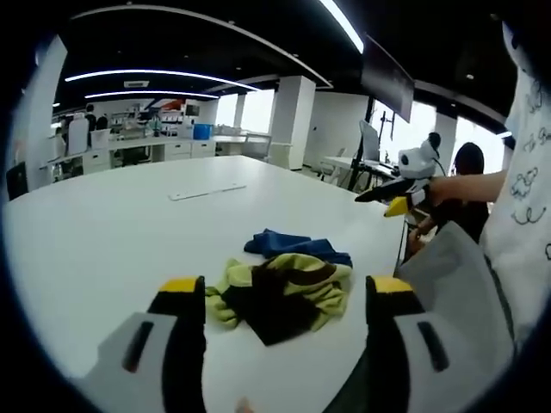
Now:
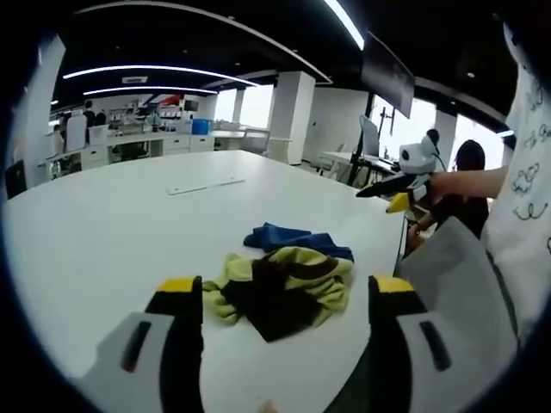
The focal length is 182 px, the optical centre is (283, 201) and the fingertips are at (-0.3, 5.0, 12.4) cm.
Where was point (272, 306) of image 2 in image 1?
[271, 311]
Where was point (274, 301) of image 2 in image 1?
[273, 306]
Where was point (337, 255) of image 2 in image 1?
[335, 261]
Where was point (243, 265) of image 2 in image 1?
[243, 271]
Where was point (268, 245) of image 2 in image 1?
[268, 251]
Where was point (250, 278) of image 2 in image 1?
[249, 284]
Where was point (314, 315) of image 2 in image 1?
[312, 320]
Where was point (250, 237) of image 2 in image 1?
[250, 243]
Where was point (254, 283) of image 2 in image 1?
[253, 289]
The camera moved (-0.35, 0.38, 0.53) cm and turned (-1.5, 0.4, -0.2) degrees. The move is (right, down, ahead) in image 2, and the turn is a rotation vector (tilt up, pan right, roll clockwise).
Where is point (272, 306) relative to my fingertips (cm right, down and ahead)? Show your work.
In image 1: (271, 311)
Lens distortion: too large to triangulate
Estimated depth ≈ 19.9 cm
Right of the camera ≈ -1.4 cm
Down from the camera ≈ 13.2 cm
Offset = (right, down, depth) - fingertips = (-1.4, 13.2, 19.9) - (-0.3, 5.0, 12.4) = (-1.1, 8.2, 7.5) cm
Is that point where the fingertips would close? no
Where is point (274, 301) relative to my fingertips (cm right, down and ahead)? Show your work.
In image 1: (273, 306)
Lens distortion: too large to triangulate
Estimated depth ≈ 20.1 cm
Right of the camera ≈ -1.1 cm
Down from the camera ≈ 12.4 cm
Offset = (right, down, depth) - fingertips = (-1.1, 12.4, 20.1) - (-0.3, 5.0, 12.4) = (-0.8, 7.4, 7.7) cm
Is that point where the fingertips would close? no
